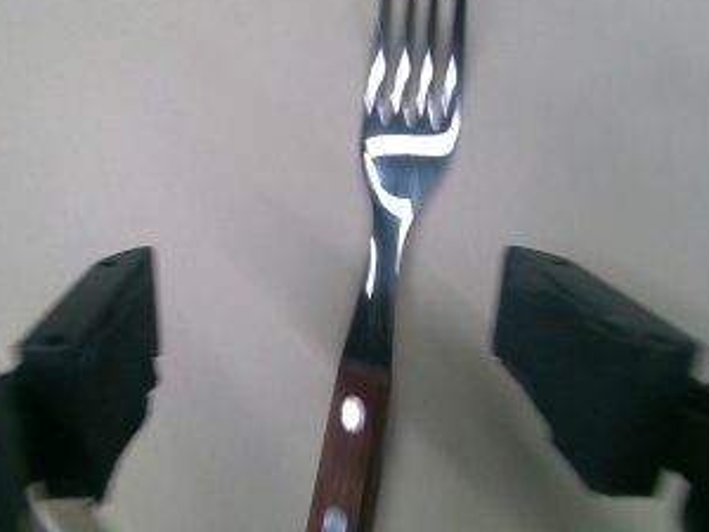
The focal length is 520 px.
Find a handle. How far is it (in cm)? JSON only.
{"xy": [360, 464], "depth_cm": 13.1}
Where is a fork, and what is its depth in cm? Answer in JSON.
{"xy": [412, 112], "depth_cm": 13.5}
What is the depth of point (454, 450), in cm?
12.5
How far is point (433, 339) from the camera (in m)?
0.129
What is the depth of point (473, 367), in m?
0.126
